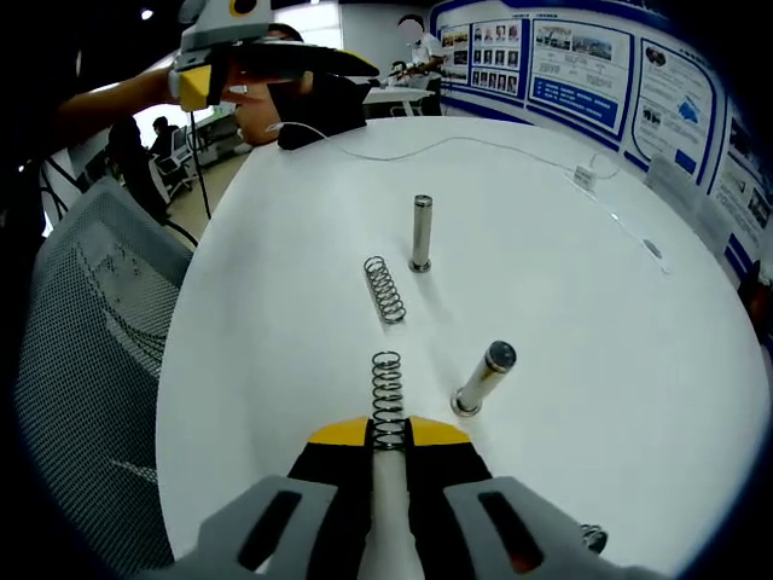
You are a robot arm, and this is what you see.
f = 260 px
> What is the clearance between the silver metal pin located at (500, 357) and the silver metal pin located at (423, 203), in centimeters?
Approximately 9.7 cm.
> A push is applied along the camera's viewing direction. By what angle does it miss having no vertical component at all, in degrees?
Approximately 48°.
